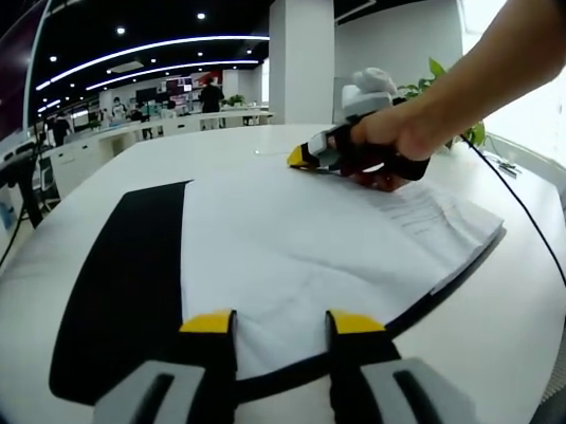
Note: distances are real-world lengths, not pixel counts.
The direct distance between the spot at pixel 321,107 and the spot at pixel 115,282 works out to 3097 millimetres.
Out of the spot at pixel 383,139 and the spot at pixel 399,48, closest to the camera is the spot at pixel 383,139.
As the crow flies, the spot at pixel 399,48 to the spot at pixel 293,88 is 1638 millimetres.
